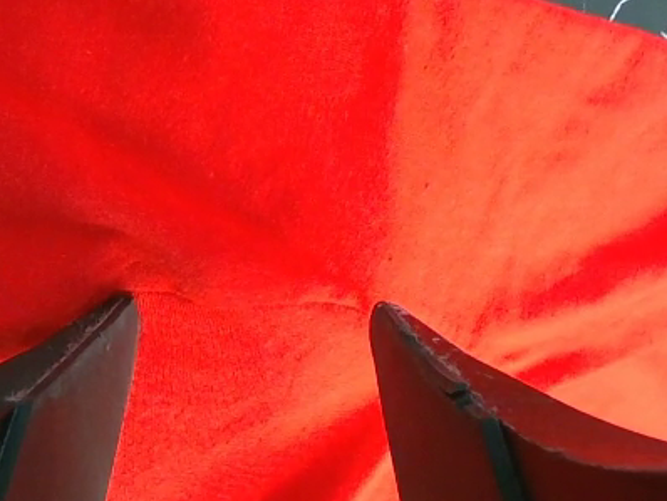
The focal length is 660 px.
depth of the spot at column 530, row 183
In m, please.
0.203 m

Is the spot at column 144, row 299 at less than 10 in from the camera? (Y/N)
Y

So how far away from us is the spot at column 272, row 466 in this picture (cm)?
20.0 cm

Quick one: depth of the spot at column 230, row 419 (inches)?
7.1 in

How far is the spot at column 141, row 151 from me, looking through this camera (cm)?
13.2 cm

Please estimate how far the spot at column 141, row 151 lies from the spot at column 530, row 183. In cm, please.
12.1 cm

